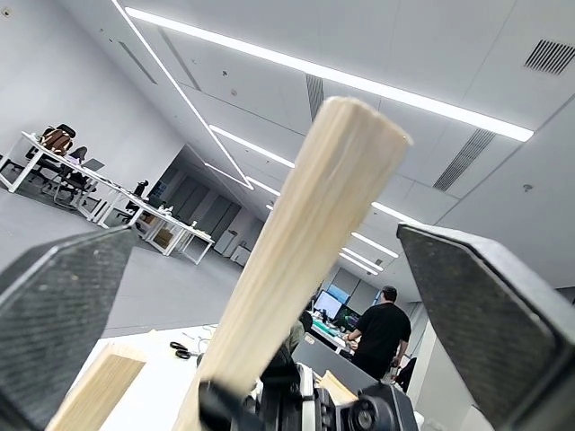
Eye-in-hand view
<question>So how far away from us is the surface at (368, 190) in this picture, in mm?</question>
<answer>103 mm.</answer>
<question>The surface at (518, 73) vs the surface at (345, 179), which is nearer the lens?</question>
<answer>The surface at (345, 179).</answer>
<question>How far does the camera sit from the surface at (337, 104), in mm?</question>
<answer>98 mm.</answer>
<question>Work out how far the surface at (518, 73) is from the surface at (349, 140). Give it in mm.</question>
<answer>2267 mm.</answer>
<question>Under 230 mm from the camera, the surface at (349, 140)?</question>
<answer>Yes.</answer>
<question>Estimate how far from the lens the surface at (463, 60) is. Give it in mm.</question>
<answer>1744 mm.</answer>
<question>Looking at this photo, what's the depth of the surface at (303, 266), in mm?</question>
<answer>98 mm.</answer>
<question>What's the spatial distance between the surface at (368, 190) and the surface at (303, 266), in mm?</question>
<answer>38 mm.</answer>
